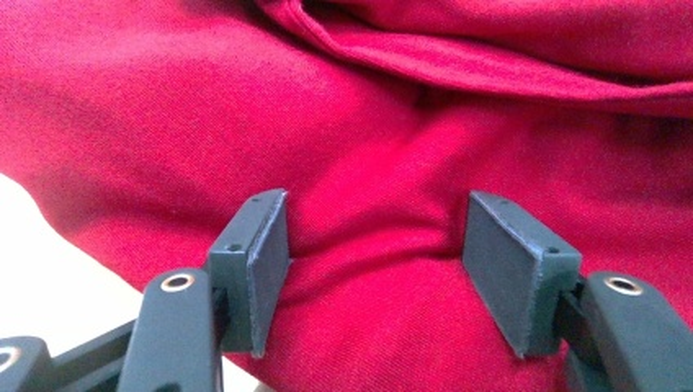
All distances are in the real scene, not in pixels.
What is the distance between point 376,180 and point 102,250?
71 millimetres

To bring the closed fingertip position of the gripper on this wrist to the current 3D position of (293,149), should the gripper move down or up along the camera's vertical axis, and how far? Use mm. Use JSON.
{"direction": "up", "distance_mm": 19}

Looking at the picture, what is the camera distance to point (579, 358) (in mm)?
64

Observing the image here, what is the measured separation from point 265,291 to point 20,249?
0.10 meters

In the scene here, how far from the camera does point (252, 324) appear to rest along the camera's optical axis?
0.07 m

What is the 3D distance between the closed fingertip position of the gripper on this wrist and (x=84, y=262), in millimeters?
97

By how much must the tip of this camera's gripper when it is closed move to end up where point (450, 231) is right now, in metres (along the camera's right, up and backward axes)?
(0.019, -0.002, 0.015)

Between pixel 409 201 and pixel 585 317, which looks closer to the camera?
pixel 585 317

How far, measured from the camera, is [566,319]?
67 mm

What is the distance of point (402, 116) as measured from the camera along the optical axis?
0.330 ft

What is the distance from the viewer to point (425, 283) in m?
0.09

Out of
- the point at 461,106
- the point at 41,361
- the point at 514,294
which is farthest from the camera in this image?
the point at 461,106

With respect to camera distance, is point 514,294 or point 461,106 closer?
point 514,294

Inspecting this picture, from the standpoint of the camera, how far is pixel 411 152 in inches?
3.79

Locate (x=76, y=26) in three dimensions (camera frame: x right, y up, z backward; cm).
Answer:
(-7.0, 4.4, -9.1)

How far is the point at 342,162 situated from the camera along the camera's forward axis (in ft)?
0.32

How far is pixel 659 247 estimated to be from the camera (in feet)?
0.32

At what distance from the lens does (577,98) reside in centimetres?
8.6

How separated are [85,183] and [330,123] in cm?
6.1

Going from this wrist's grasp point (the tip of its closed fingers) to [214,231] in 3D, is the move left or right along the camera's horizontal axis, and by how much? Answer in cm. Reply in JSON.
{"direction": "left", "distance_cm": 4.4}

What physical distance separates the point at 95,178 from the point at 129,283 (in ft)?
0.09

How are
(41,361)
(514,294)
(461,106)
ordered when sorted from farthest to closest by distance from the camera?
(461,106) → (514,294) → (41,361)

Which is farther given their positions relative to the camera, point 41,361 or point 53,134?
point 53,134

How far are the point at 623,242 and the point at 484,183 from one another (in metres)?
0.04

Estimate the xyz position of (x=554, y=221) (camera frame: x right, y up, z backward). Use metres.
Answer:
(0.057, -0.007, -0.097)

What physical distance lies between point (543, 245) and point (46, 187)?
112mm

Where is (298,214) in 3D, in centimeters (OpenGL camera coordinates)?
(-1.3, -0.5, -9.4)
